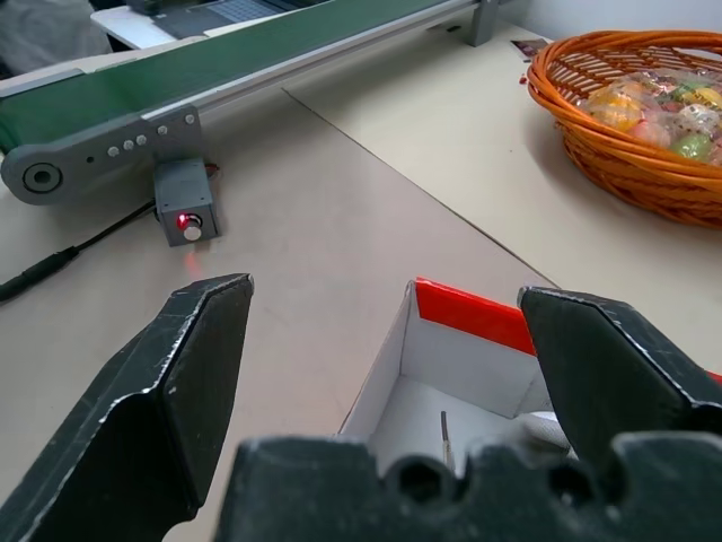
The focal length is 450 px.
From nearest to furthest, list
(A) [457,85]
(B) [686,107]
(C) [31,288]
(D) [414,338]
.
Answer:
1. (D) [414,338]
2. (C) [31,288]
3. (B) [686,107]
4. (A) [457,85]

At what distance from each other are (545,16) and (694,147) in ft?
1.209

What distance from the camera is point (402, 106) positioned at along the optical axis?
0.465m

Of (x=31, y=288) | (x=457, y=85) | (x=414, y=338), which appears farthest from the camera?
(x=457, y=85)

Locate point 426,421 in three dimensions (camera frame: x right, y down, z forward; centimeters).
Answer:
(3.7, 7.9, 23.3)

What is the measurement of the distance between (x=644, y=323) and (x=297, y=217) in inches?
11.40

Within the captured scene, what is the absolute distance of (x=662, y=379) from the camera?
62 mm

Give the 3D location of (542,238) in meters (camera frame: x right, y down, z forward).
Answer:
(0.140, -0.025, 0.334)

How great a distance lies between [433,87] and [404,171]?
0.167 metres

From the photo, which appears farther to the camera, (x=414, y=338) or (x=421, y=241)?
(x=421, y=241)

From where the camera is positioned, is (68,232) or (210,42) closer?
(68,232)

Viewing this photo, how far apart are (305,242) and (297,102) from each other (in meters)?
0.210

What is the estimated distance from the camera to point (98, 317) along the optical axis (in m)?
0.273

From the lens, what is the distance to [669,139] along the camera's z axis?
349 millimetres

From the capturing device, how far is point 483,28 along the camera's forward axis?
1.880ft

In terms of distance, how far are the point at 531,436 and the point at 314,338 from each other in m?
0.129

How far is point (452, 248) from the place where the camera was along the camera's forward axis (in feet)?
1.069

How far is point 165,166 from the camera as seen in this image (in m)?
0.326

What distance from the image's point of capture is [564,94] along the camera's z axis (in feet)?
1.423

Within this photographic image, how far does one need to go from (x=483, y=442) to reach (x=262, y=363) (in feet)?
0.415

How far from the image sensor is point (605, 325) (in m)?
0.073

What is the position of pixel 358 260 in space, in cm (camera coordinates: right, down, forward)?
(0.2, -0.8, 31.4)

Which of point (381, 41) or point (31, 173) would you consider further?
point (381, 41)
